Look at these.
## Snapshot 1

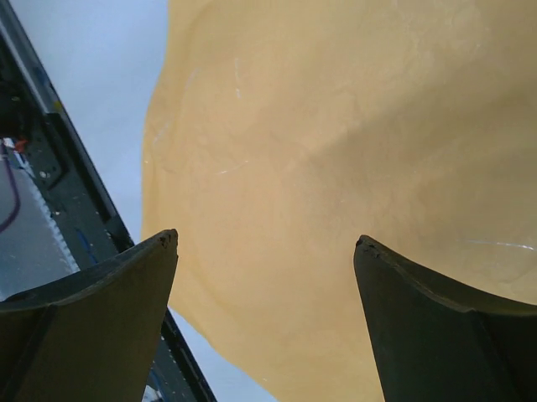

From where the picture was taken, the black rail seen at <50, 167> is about 398mm away.
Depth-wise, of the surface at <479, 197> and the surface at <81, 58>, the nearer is the surface at <479, 197>.
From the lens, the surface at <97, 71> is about 311mm away.
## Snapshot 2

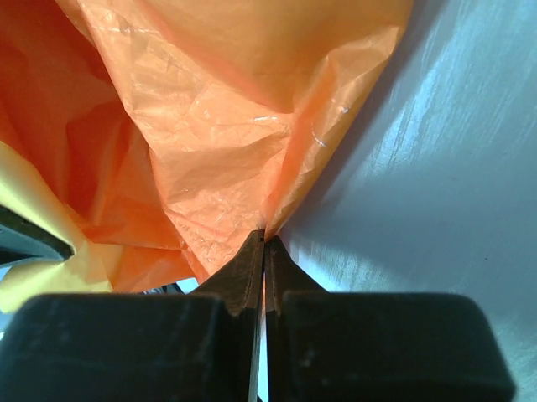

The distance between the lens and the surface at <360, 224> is 109mm.
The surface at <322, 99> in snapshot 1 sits 203mm from the camera.
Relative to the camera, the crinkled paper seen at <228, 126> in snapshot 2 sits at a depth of 129mm.
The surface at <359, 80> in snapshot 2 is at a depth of 82mm.
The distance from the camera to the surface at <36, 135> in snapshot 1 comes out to 393mm.
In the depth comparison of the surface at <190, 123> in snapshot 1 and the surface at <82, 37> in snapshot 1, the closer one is the surface at <190, 123> in snapshot 1.
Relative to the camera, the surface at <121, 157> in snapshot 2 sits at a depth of 203mm.
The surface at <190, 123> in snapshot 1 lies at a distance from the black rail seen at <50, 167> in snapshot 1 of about 244mm.
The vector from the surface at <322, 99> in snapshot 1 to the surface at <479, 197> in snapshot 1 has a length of 105mm.
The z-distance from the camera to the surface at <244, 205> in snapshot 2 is 149mm.
